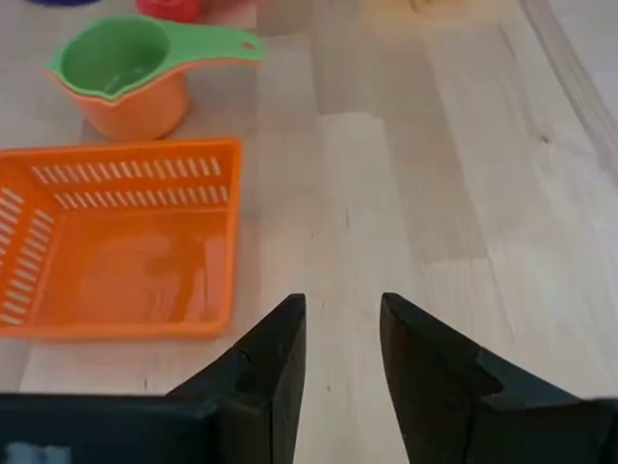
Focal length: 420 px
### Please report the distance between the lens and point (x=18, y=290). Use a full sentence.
The depth of point (x=18, y=290) is 0.247 m.

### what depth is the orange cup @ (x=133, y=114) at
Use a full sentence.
Looking through the camera, the orange cup @ (x=133, y=114) is about 0.285 m away.

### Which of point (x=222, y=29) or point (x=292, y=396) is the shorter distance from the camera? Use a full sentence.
Point (x=222, y=29) and point (x=292, y=396) differ in depth, and the closer of them is point (x=292, y=396).

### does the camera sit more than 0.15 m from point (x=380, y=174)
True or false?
True.

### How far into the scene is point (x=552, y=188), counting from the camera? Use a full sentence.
Point (x=552, y=188) sits 0.280 m from the camera.

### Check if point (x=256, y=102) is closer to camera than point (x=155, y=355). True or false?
False.

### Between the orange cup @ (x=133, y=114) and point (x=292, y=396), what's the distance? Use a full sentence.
The Euclidean distance from the orange cup @ (x=133, y=114) to point (x=292, y=396) measures 0.263 m.

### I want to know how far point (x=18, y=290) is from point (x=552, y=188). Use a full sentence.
The distance from point (x=18, y=290) to point (x=552, y=188) is 0.346 m.

